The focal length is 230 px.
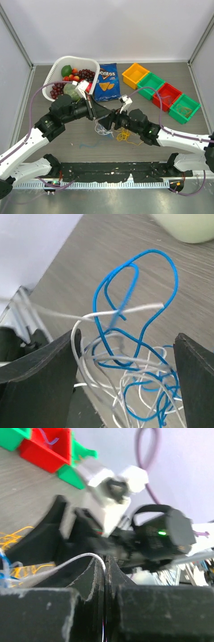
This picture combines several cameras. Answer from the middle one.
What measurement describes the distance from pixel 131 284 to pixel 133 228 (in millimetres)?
131

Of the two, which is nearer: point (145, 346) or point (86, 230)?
point (145, 346)

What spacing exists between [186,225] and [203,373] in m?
0.25

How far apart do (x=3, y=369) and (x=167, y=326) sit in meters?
0.27

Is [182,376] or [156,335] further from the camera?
[156,335]

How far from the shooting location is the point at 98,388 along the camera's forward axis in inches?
14.80

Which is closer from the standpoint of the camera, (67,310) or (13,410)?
(13,410)

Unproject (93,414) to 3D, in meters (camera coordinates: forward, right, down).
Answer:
(0.369, -0.020, 0.147)

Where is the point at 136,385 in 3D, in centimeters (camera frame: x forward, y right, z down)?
(33.2, 4.4, 9.3)

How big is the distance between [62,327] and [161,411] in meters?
0.28

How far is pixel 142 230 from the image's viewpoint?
420mm

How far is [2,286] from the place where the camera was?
0.67m

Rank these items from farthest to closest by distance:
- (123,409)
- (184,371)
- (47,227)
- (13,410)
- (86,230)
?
(47,227) > (86,230) > (123,409) > (184,371) > (13,410)

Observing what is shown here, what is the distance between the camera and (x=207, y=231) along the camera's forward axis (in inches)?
11.30

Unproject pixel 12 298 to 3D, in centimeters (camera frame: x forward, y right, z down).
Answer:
(69.8, -27.7, -6.6)

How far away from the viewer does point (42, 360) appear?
0.323 feet

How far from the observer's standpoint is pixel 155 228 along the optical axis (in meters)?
0.40

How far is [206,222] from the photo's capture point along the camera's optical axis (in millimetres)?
271

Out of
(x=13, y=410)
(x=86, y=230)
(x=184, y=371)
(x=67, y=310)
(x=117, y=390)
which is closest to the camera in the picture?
(x=13, y=410)

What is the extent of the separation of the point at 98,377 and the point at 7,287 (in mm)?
440

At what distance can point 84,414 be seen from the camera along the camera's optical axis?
15.00 inches

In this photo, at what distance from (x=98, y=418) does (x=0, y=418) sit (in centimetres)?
32.1

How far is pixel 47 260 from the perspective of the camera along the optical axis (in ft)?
2.25
